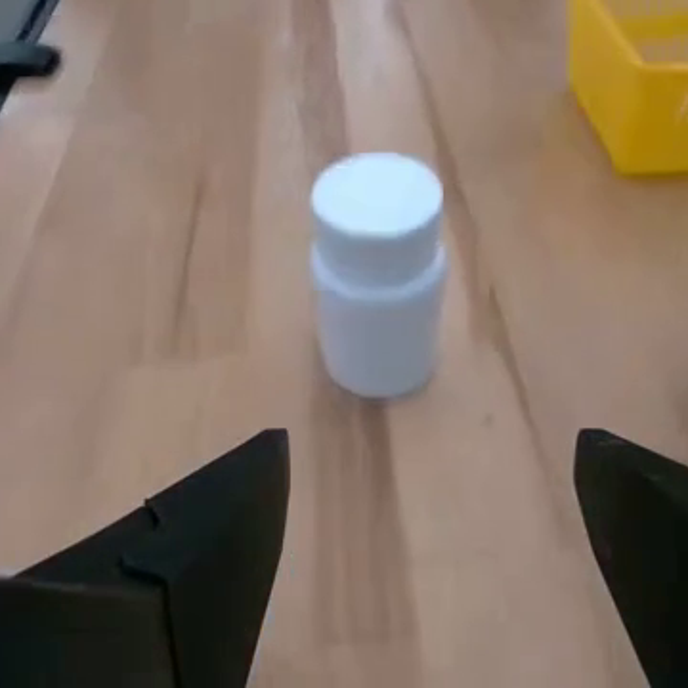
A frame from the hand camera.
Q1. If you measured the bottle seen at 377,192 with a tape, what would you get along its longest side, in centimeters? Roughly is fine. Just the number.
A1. 8

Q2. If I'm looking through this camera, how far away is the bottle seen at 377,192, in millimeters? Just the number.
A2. 170

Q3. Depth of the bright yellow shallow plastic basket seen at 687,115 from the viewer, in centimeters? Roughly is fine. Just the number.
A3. 25

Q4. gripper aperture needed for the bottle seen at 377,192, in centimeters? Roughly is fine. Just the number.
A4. 4

